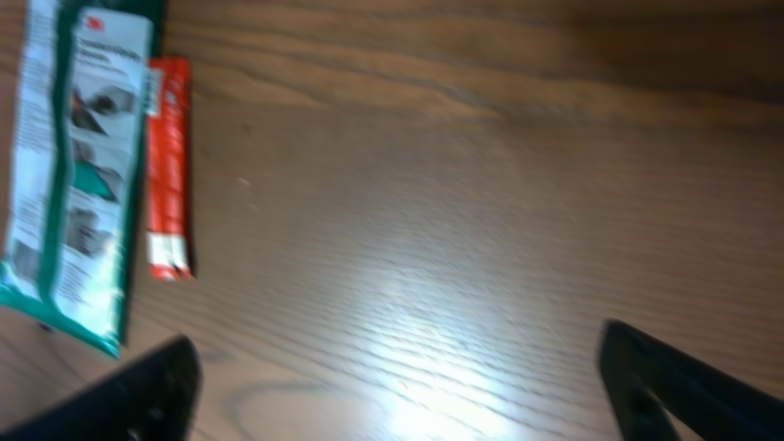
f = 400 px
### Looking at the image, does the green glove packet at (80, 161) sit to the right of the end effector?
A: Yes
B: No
B

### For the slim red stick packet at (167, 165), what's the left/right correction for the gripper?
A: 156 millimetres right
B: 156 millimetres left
B

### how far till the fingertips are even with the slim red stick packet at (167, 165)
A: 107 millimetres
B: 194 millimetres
B

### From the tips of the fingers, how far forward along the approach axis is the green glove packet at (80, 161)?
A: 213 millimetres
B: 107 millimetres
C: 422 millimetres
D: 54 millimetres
A

